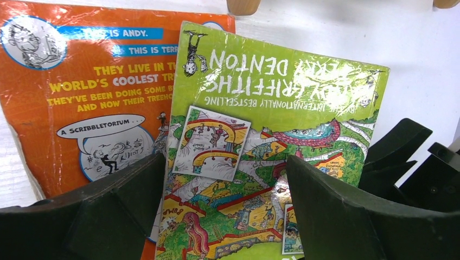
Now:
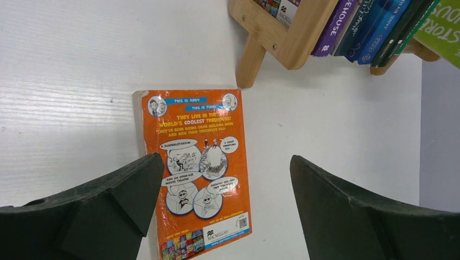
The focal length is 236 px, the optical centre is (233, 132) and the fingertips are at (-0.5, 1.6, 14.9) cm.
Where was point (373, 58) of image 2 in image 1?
out of view
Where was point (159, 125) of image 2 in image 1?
[50, 89]
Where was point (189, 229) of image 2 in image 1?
out of view
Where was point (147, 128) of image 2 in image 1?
[13, 95]
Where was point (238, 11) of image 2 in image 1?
out of view
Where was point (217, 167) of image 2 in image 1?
[189, 162]
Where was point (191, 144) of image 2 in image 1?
[131, 125]
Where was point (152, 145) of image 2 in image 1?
[34, 132]
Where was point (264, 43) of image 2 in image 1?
out of view
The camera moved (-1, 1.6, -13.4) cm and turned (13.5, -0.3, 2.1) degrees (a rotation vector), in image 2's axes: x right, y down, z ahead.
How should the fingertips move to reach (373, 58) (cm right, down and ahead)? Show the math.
Match in image 1: out of view, so can't triangulate
Depth: about 26.2 cm
Right of the camera: about 15.8 cm
Down from the camera: about -8.3 cm
From the fingertips = (right, down, depth) - fingertips = (15.8, -8.3, 26.2) - (-0.5, 1.6, 14.9) = (16.3, -9.9, 11.3) cm
Would closing now pinch that exact spot? no
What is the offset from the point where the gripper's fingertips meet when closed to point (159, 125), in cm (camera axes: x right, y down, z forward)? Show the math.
Match in image 1: (50, 89)
Lens distortion: small
Corrected for the turn = (50, 89) rotated by (-13.5, 0.3, -2.1) degrees = (54, 152)
Disparity in x = 54 - 159 = -105 px
Pixels from centre = 54 - 233 = -179 px
Depth = (focal length * move right - pixels from centre * move ahead) / disparity = (236 * (-1) - (-179) * (-13.4)) / (-105) = (-236 - 2398.6) / (-105) = -2634.6 / (-105) = 25.1 cm
Right of the camera = (x - centre x) * depth / focal length = (159 - 233) * 25.1 / 236 = -7.9 cm
Down from the camera = (y - centre y) * depth / focal length = (125 - 132) * 25.1 / 236 = -0.7 cm
From the fingertips = (right, down, depth) - fingertips = (-7.9, -0.7, 25.1) - (-0.5, 1.6, 14.9) = (-7.4, -2.3, 10.2) cm
Would closing now pinch that exact spot? no
